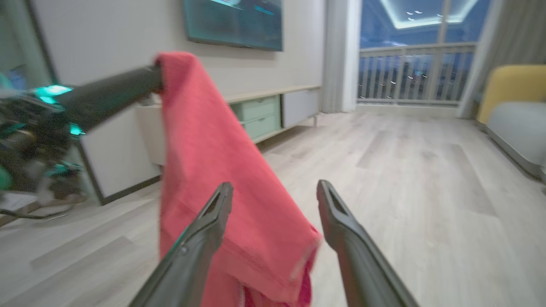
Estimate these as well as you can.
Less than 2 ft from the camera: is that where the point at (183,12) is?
No.
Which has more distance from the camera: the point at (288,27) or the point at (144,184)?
The point at (288,27) lies farther out.
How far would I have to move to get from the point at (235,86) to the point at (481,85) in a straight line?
The distance is about 11.1 ft.
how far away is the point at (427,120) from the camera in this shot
The camera is 9.6 ft from the point at (427,120).
